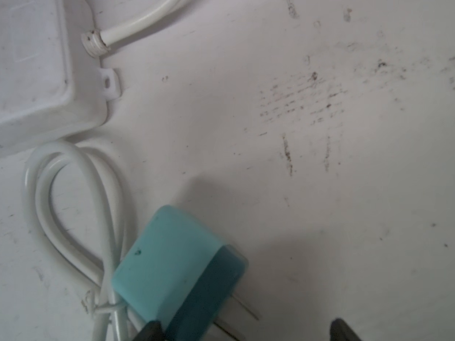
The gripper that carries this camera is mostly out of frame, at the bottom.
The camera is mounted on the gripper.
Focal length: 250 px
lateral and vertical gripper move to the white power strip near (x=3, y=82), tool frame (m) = 0.114 left, 0.078 up
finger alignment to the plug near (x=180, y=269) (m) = 0.026 left, 0.015 up
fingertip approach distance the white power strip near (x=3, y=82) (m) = 0.066
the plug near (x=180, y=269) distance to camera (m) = 0.101
